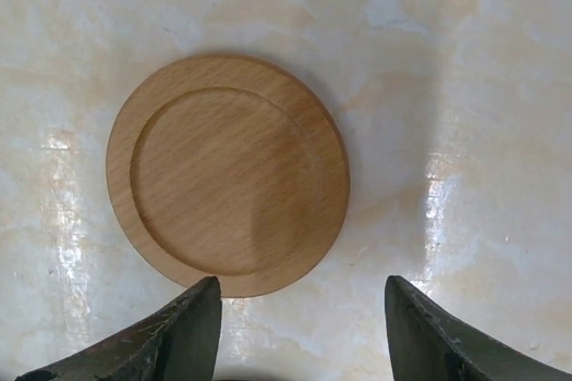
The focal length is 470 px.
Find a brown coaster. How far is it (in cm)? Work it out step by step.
Pixel: (229, 172)
Opposite edges: (108, 176), (348, 176)
Apparent span = 348 - 108 = 240 px
Physical span ≈ 8.9 cm
Depth = focal length · physical span / apparent span = 470 · 8.9 / 240 = 17.4 cm
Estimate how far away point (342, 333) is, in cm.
19.2
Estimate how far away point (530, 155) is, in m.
0.165
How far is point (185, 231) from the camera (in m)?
0.178
